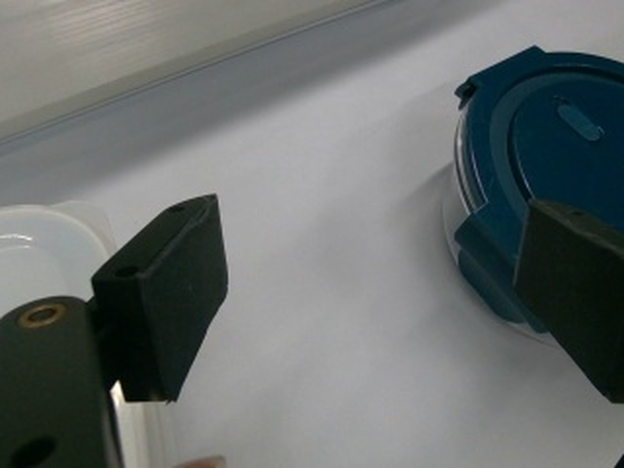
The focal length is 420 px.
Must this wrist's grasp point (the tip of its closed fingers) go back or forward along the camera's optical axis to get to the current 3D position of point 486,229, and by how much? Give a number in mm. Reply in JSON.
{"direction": "forward", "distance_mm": 44}

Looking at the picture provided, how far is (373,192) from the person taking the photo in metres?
0.233

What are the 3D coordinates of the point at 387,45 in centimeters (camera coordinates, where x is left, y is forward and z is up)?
(-5.3, 29.1, 13.1)

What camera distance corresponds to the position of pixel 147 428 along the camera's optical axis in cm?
16.8

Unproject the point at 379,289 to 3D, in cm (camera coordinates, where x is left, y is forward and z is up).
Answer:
(-3.3, 20.7, -2.7)

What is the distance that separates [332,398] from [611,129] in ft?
0.573

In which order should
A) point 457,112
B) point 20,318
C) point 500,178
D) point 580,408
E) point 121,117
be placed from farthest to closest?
point 457,112, point 121,117, point 580,408, point 500,178, point 20,318

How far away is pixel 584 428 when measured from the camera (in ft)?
0.610

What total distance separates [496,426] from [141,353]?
0.167 m

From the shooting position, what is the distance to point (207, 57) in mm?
255

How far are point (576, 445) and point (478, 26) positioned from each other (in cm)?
28.9

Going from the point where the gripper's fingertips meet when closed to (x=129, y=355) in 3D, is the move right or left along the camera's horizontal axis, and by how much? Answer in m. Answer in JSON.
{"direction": "left", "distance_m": 0.045}

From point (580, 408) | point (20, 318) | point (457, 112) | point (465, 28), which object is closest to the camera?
point (20, 318)

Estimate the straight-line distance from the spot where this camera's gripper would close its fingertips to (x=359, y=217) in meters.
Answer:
0.118

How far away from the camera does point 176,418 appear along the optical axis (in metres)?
0.171

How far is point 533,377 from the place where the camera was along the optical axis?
19.4 cm

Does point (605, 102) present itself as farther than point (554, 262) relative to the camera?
Yes

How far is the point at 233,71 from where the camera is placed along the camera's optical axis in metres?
0.262

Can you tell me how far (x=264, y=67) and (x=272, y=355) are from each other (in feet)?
0.579

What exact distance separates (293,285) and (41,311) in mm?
134

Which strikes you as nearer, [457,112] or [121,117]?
[121,117]

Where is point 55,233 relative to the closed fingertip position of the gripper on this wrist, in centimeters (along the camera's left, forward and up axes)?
(9.2, 3.0, -0.4)

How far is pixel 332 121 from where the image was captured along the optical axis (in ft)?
0.830

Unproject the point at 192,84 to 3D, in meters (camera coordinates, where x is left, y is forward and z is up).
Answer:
(0.070, 0.253, 0.087)

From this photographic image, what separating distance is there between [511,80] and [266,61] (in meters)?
0.150

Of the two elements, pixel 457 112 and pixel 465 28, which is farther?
pixel 465 28

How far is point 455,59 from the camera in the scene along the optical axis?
0.294 meters
